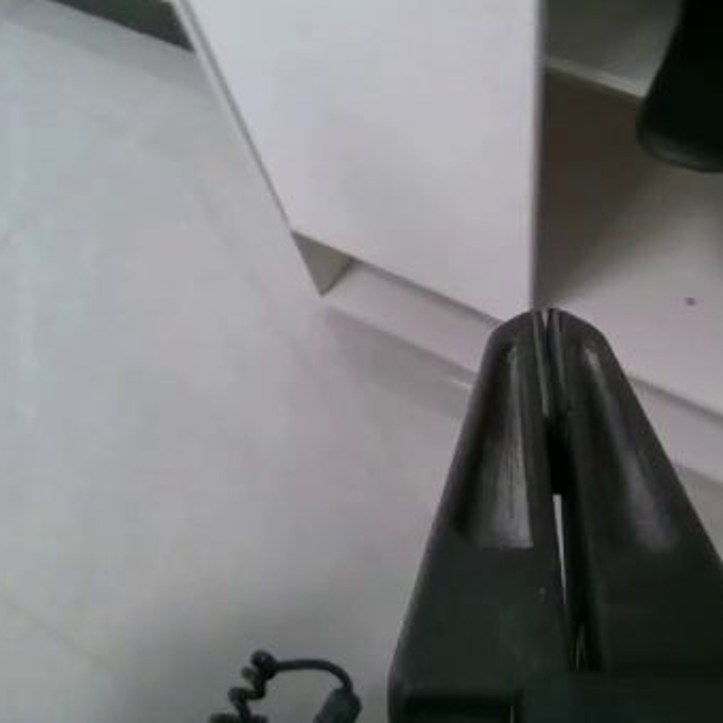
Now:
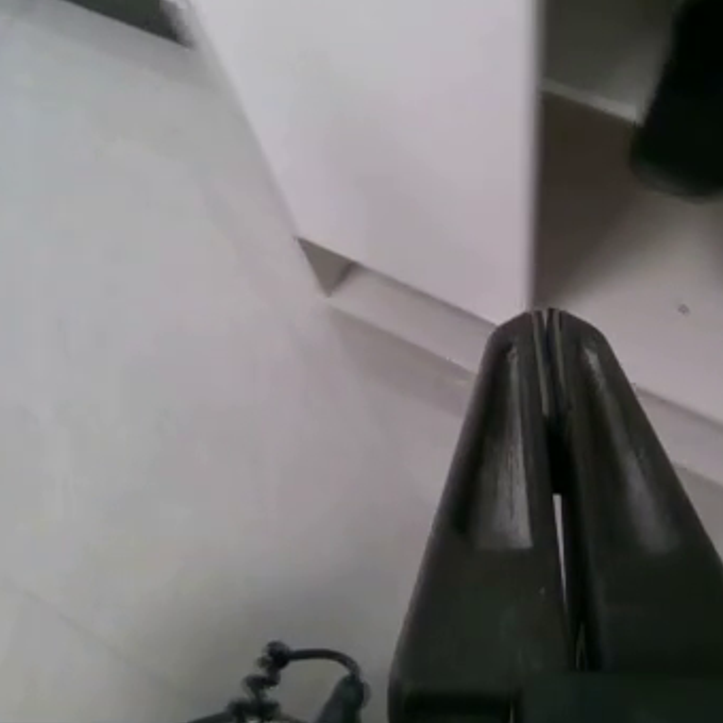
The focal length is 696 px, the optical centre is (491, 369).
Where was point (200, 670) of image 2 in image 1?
[189, 685]
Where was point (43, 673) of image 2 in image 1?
[24, 688]
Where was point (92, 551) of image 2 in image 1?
[77, 561]
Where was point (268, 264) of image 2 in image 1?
[262, 264]
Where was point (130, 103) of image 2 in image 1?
[122, 103]
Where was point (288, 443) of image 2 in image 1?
[281, 446]
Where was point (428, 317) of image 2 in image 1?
[426, 316]
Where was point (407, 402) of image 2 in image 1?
[405, 404]
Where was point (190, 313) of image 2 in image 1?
[181, 314]
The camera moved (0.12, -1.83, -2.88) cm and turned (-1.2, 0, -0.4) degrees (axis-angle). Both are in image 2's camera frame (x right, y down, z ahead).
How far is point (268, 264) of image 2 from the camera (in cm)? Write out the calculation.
Match in image 1: (262, 264)
Lens distortion: small
With the camera's turn undone = (262, 264) rotated by (1.2, 0, 0.4) degrees = (262, 247)
Shift in y = 247 − 264 = -17 px
Pixels from centre = 247 − 369 = -122 px
Depth = (focal length × move down − pixels from centre × move ahead) ÷ shift = (696 × (-1.83) − (-122) × (-2.88)) ÷ (-17) = (-1273.68 − 351.36) ÷ (-17) = -1625.04 ÷ (-17) = 95.6 cm
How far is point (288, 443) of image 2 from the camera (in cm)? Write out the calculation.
Match in image 1: (281, 446)
Lens distortion: small
With the camera's turn undone = (281, 446) rotated by (1.2, 0, 0.4) degrees = (281, 430)
Shift in y = 430 − 443 = -13 px
Pixels from centre = 430 − 369 = 61 px
Depth = (focal length × move down − pixels from centre × move ahead) ÷ shift = (696 × (-1.83) − 61 × (-2.88)) ÷ (-13) = (-1273.68 − (-175.68)) ÷ (-13) = -1098 ÷ (-13) = 84.5 cm
